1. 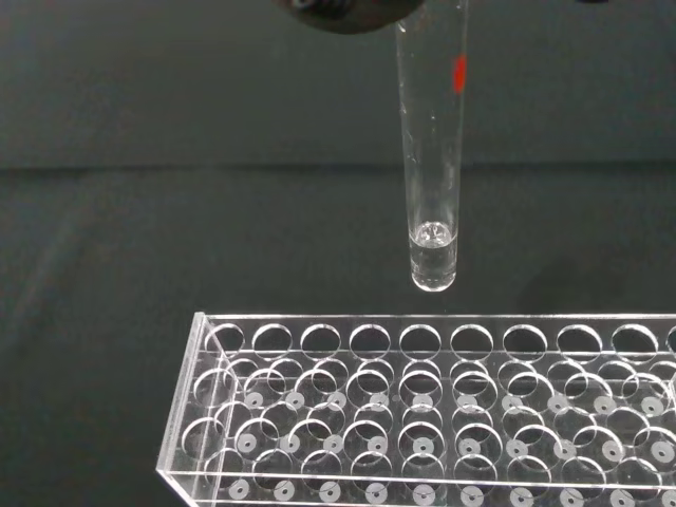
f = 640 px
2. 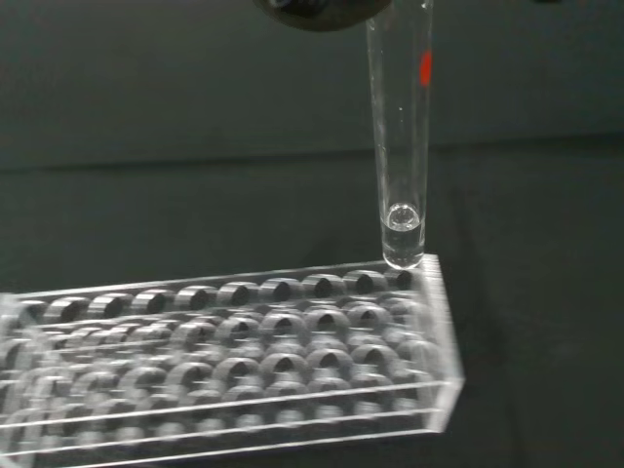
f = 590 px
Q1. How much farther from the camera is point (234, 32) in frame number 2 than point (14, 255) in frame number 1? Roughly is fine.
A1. 0.18 m

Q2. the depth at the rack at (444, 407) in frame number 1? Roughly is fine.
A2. 0.35 m

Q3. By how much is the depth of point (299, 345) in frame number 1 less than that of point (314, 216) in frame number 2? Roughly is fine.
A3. 0.12 m

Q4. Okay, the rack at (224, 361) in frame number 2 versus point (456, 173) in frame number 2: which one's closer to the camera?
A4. the rack at (224, 361) in frame number 2

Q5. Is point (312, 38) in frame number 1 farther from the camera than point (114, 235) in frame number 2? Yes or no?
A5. yes

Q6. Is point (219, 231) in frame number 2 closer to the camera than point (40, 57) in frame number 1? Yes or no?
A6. yes

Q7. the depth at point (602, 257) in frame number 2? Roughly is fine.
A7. 0.44 m

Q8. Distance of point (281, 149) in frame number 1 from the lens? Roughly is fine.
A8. 0.51 m

